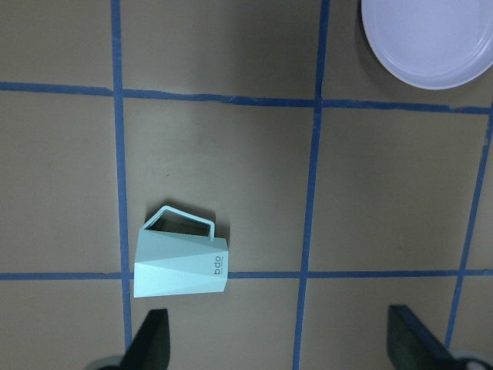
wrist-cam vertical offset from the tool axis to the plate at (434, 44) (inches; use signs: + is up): 8
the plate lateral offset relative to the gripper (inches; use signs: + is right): 8
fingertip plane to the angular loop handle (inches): 11
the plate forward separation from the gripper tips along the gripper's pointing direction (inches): 12
